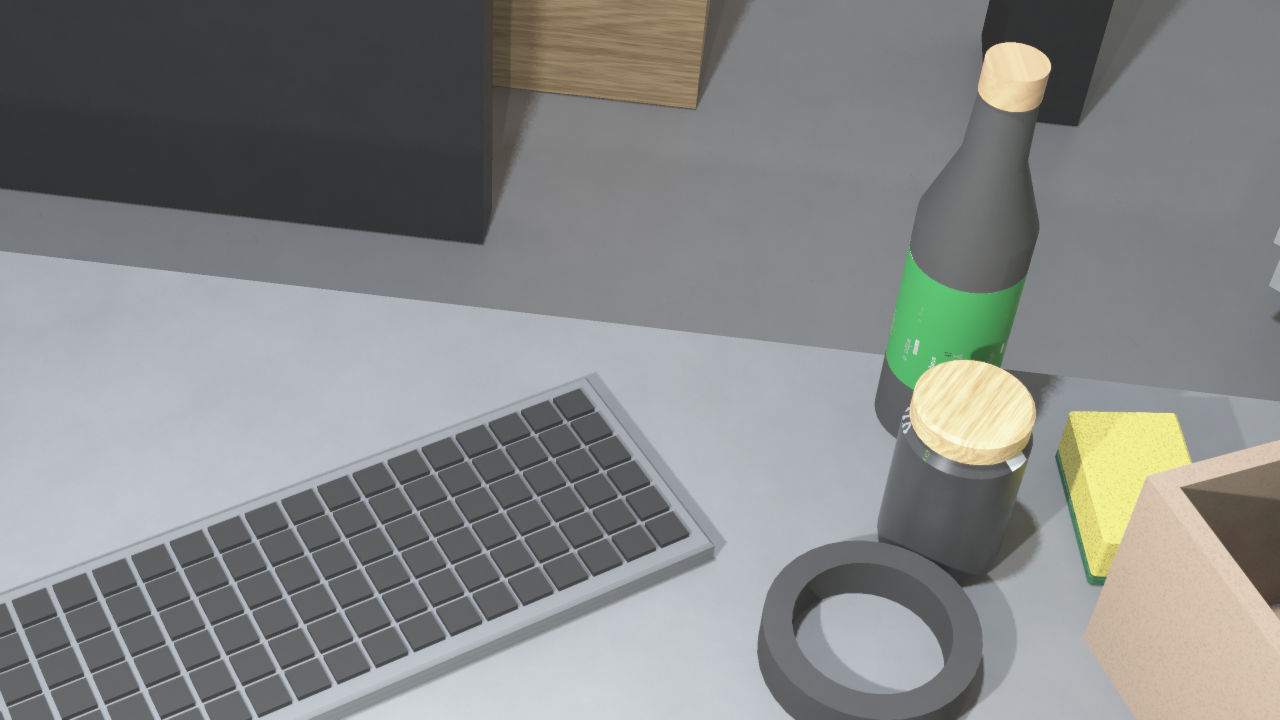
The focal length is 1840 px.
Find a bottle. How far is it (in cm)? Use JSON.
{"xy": [970, 237], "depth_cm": 87.5}
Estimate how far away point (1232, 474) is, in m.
0.815
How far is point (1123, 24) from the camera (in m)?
2.367
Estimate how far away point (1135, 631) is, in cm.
84.7
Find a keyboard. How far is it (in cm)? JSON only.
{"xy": [356, 577], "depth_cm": 87.2}
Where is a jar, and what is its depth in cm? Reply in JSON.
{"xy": [958, 466], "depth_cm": 85.2}
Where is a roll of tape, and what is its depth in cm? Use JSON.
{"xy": [886, 581], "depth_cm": 89.6}
